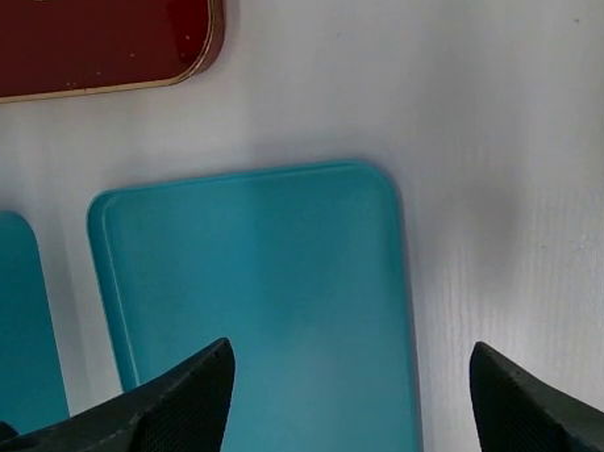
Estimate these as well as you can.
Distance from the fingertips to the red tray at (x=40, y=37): 279 mm.
